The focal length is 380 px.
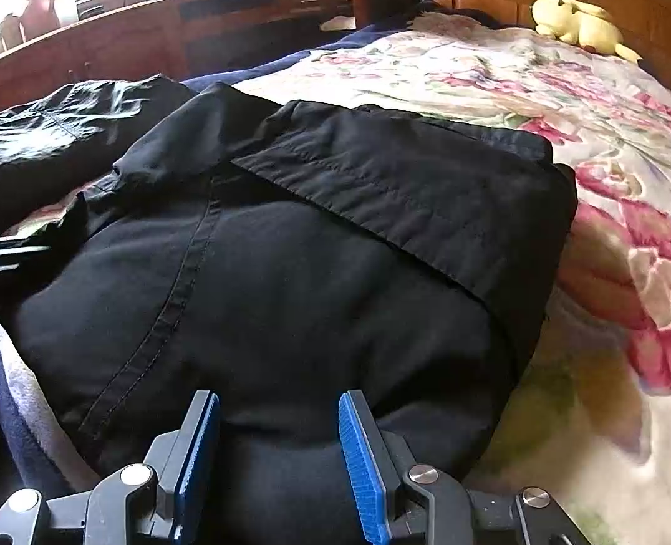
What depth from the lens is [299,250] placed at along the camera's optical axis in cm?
16.0

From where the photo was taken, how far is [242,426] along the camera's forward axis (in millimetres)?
121

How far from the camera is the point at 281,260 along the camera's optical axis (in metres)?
0.157

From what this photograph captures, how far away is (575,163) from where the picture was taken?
38.8 cm

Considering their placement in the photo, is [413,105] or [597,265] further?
[413,105]

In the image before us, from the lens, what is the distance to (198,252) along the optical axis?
6.18 inches

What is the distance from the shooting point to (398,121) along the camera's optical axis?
219 millimetres

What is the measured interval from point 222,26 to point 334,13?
65.1 centimetres

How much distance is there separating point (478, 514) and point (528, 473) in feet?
0.326

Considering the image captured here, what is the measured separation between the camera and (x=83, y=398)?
114mm

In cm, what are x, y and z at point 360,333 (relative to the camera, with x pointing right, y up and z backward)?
(1.0, -2.3, -14.4)

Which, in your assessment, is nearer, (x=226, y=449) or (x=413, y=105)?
(x=226, y=449)

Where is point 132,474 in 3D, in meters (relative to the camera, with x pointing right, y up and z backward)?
(-0.042, -0.043, -0.066)

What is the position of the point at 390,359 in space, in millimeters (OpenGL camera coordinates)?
(21, -31, -138)

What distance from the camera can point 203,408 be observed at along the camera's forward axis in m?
0.101

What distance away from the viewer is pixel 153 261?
0.154m

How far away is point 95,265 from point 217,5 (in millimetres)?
1293

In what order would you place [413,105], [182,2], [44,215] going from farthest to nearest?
[182,2] > [413,105] > [44,215]

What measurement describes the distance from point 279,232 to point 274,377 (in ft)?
0.209

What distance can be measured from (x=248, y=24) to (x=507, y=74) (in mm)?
962

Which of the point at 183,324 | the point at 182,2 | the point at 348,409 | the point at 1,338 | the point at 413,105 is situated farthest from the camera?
the point at 182,2

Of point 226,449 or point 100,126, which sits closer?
point 226,449

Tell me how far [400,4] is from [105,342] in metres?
1.522
